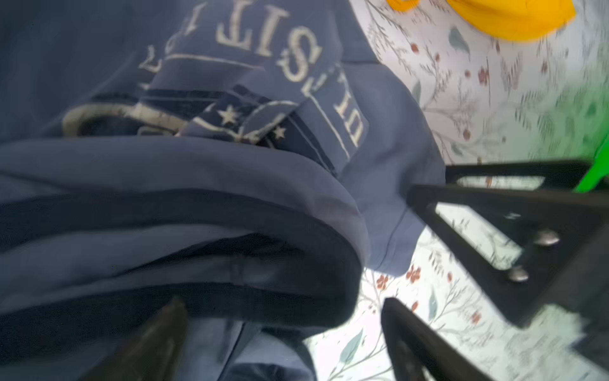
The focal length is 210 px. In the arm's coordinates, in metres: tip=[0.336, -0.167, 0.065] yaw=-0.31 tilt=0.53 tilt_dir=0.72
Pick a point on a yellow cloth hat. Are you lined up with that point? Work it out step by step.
Yellow cloth hat: pixel (514, 20)
Where the gripper would land: (260, 263)
Gap right in the picture ~ 0.253 m
Gap up in the picture ~ 0.203 m
Picture right, in the arm's axes = (cos(yaw), sin(yaw)) = (cos(-0.31), sin(-0.31)) = (0.952, -0.305)
Picture up, in the arm's axes = (-sin(yaw), cos(yaw)) = (0.305, 0.952)
Move = gap right * picture right + gap up * picture up = 0.253 * (0.952, -0.305) + 0.203 * (0.305, 0.952) = (0.303, 0.116) m
Goal = tip + move = (0.336, -0.167) + (0.303, 0.116) = (0.639, -0.051) m
Length of the move = sqrt(0.303**2 + 0.116**2) = 0.324 m
Lined up (within 0.02 m)? 0.324 >= 0.02, so no
